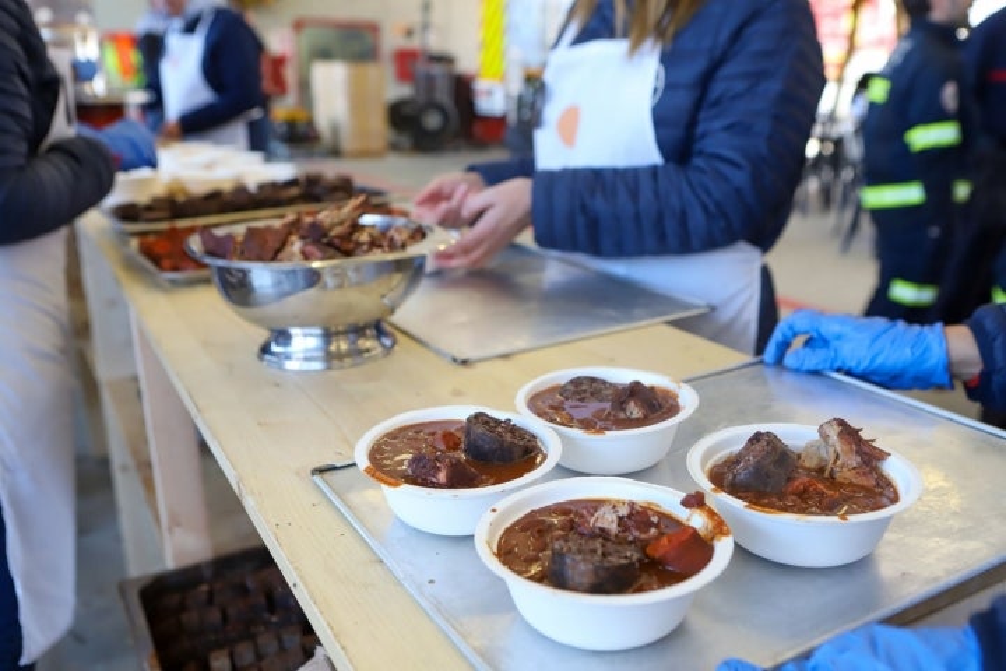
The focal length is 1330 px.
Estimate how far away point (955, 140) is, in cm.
284.9
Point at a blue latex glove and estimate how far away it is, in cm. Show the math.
Pixel: (864, 348)
Edge pixels: (771, 337), (949, 361)
Apparent size = sqrt((949 - 771)**2 + (361 - 337)**2) = 180 px
Actual size ~ 20.1 cm
Distance = focal length * actual size / apparent size = 1330 * 20.1 / 180 = 148.5 cm
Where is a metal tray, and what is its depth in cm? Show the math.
Pixel: (526, 306)
Edge pixels: (389, 318), (707, 306)
Apparent size = sqrt((707 - 389)**2 + (318 - 306)**2) = 318 px
Actual size ~ 42.4 cm
Distance = focal length * actual size / apparent size = 1330 * 42.4 / 318 = 177.3 cm
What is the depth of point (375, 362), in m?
1.572
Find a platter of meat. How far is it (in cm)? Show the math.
Pixel: (236, 203)
Edge pixels: (108, 217), (382, 192)
Apparent size = sqrt((382 - 108)**2 + (217 - 192)**2) = 275 px
Actual size ~ 46.9 cm
Distance = focal length * actual size / apparent size = 1330 * 46.9 / 275 = 226.8 cm
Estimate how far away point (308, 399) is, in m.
1.471
